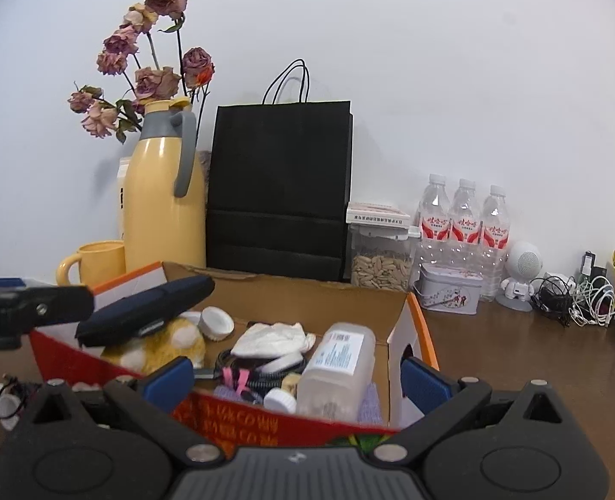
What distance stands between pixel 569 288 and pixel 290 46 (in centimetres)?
76.6

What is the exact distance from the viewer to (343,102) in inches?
18.92

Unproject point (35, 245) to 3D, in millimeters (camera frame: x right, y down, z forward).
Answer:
(-998, -50, 862)

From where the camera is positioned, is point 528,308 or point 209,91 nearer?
point 528,308

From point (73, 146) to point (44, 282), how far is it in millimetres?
522

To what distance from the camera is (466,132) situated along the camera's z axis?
558mm

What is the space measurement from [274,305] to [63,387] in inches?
12.64

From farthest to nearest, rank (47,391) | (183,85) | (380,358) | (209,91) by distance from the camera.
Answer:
(209,91) > (183,85) > (380,358) > (47,391)

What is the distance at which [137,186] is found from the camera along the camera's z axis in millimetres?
428

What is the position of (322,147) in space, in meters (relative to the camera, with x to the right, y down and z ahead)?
(0.025, -0.169, 0.509)

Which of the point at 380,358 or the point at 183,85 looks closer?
the point at 380,358

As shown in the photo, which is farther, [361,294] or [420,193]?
[420,193]

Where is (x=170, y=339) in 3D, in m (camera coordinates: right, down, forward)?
(-0.114, 0.073, 0.241)

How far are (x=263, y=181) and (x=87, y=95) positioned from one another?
46.6 centimetres

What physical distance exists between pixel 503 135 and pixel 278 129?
452mm

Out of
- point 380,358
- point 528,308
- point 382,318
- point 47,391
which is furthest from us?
point 528,308

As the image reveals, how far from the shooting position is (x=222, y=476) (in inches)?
1.73

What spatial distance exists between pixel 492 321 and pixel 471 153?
0.330 m

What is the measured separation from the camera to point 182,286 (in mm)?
270

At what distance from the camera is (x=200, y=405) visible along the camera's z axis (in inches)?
6.05

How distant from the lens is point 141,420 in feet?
0.195

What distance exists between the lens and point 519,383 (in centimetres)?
28.0

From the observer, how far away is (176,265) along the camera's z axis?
403 millimetres
